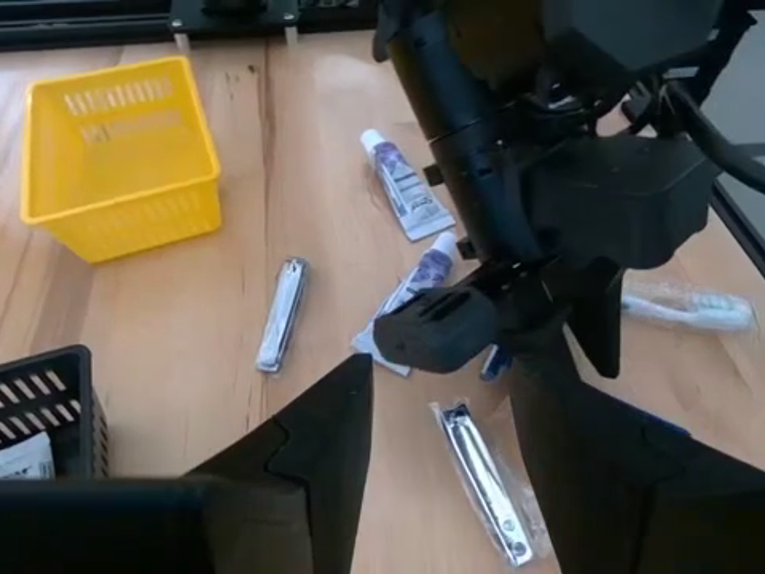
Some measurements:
the wrapped nail clipper near column 485, row 475 lateral side vs the fingertips: right
depth reading for the wrapped nail clipper near column 485, row 475: 25.6 centimetres
the wrapped nail clipper near column 485, row 475 vertical alignment error from the gripper's centerline, hand camera: down 11.8 centimetres
